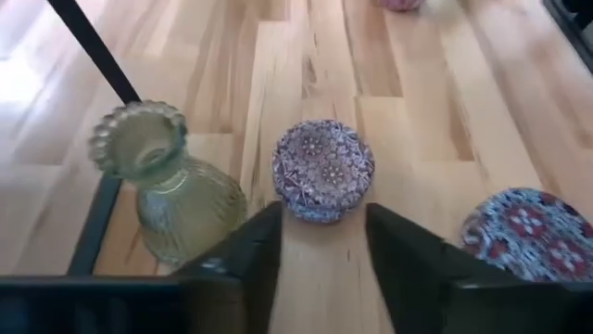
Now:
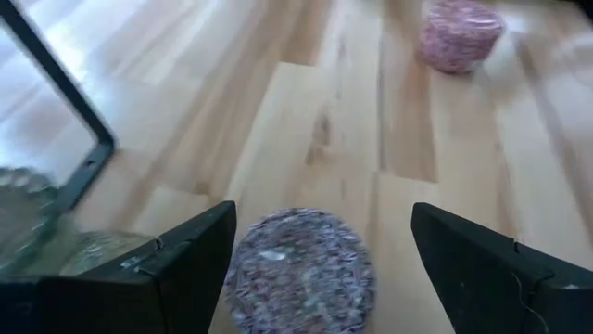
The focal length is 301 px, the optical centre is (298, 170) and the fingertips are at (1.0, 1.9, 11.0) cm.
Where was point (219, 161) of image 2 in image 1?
[233, 108]
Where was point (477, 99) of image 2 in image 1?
[425, 30]
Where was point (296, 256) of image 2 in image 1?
[317, 149]
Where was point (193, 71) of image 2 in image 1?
[186, 39]
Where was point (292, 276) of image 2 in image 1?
[318, 161]
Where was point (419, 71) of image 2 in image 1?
[376, 13]
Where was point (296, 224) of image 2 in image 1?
[312, 130]
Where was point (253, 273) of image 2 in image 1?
[292, 163]
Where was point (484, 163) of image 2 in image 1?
[435, 77]
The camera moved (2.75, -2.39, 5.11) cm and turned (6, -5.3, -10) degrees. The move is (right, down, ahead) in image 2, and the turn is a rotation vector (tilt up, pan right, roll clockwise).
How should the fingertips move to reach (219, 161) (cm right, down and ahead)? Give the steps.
Same point in image 1: (233, 108)
Lens distortion: small
With the camera's turn undone = (233, 108) rotated by (-6, 5.3, 10) degrees = (271, 133)
Parallax in x = 271 - 219 = 52 px
Pixels from centre = 271 - 298 = -27 px
Depth = (focal length * move right - pixels from centre * move ahead) / parallax = (301 * 2.75 - (-27) * 5.11) / 52 = (827.75 - (-137.97)) / 52 = 965.72 / 52 = 18.6 cm
Right of the camera = (x - centre x) * depth / focal length = (219 - 298) * 18.6 / 301 = -4.9 cm
Down from the camera = (y - centre y) * depth / focal length = (161 - 170) * 18.6 / 301 = -0.6 cm
From the fingertips = (right, down, depth) - fingertips = (-4.9, -0.6, 18.6) - (1.0, 1.9, 11.0) = (-5.9, -2.5, 7.6) cm
Would closing now pinch that exact spot? no
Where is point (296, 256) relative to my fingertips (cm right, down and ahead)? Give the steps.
Same point in image 1: (317, 149)
Lens distortion: small
With the camera's turn undone = (317, 149) rotated by (-6, 5.3, 10) degrees = (346, 186)
Parallax in y = 186 - 256 = -70 px
Pixels from centre = 186 - 170 = 16 px
Depth = (focal length * move down - pixels from centre * move ahead) / parallax = (301 * (-2.39) - 16 * 5.11) / (-70) = (-719.39 - 81.76) / (-70) = -801.15 / (-70) = 11.4 cm
Right of the camera = (x - centre x) * depth / focal length = (296 - 298) * 11.4 / 301 = -0.1 cm
Down from the camera = (y - centre y) * depth / focal length = (256 - 170) * 11.4 / 301 = 3.3 cm
From the fingertips = (right, down, depth) - fingertips = (-0.1, 3.3, 11.4) - (1.0, 1.9, 11.0) = (-1.1, 1.4, 0.4) cm
Would closing now pinch that exact spot? maybe
